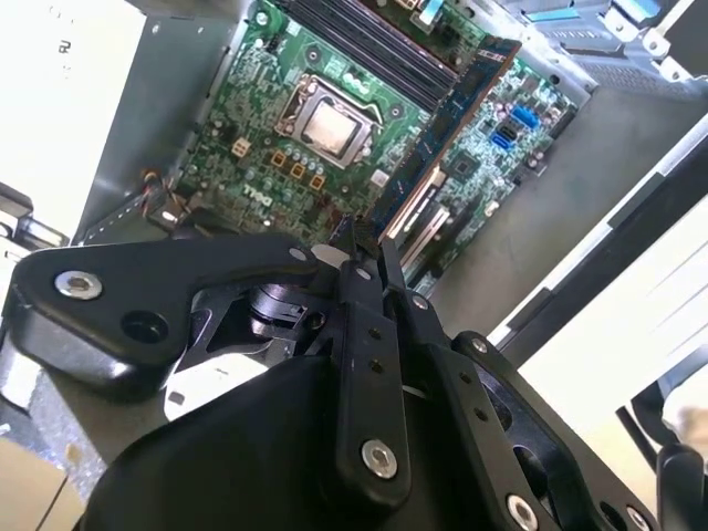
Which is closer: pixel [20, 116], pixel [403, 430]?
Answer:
pixel [403, 430]
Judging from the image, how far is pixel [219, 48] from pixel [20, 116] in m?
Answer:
0.149 m
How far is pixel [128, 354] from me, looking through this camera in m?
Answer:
0.063 m
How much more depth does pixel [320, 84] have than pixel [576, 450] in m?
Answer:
0.245 m
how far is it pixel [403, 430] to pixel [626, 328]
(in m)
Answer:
0.476 m
